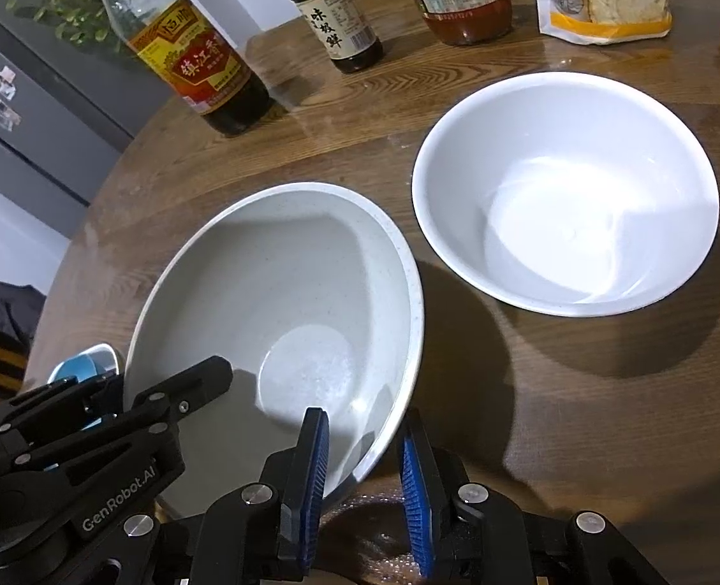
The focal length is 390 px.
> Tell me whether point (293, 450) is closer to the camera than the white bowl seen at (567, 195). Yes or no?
yes
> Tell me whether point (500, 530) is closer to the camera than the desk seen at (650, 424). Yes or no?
yes
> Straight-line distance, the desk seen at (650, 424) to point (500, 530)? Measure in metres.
0.094 m
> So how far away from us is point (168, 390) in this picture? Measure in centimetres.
14.5 cm
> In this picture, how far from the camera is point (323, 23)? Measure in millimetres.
252 mm
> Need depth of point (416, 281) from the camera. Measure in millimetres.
115 mm
